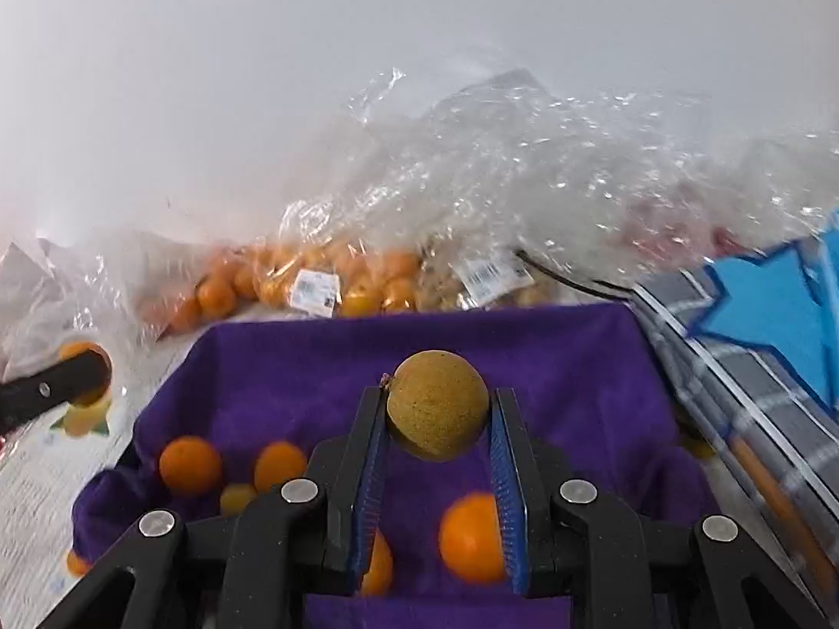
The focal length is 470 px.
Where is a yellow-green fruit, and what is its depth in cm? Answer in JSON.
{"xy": [436, 394], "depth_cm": 10.7}
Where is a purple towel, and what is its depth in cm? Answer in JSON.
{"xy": [248, 388], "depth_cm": 33.4}
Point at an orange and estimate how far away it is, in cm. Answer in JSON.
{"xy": [470, 543], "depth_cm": 17.9}
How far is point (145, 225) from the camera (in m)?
0.53
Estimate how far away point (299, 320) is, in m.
0.35
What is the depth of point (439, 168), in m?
0.42
